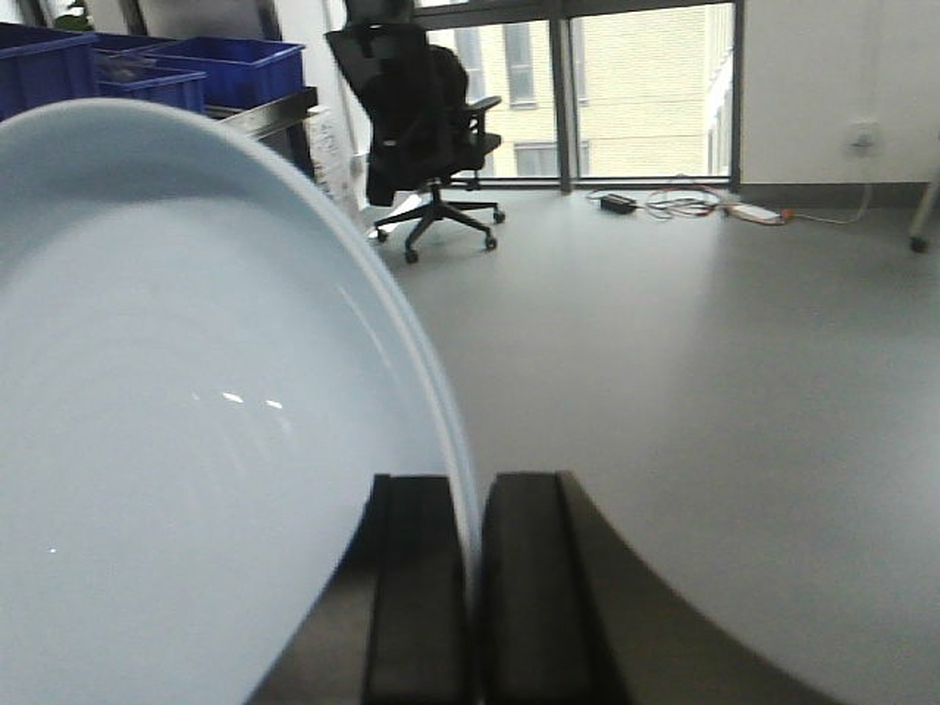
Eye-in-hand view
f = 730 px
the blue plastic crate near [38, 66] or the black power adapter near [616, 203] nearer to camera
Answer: the blue plastic crate
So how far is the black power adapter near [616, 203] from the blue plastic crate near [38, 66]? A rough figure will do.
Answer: 246 cm
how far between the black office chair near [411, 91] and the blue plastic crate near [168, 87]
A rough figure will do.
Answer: 112 cm
